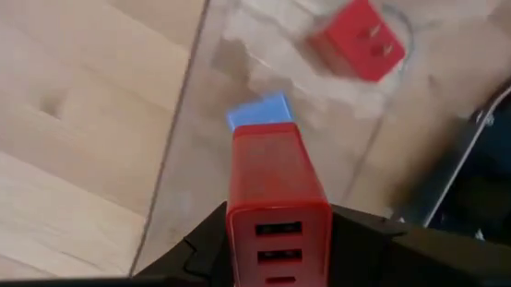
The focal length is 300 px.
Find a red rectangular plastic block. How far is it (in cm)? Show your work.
Location: (279, 211)
Edges: (227, 220), (330, 220)
Size in pixels = 330 - 227 = 103 px
Real size: about 2.8 cm
Distance = focal length * real size / size in pixels = 300 * 2.8 / 103 = 8.2 cm
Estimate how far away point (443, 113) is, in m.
0.254
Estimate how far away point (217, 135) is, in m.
0.247
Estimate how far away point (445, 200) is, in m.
0.247
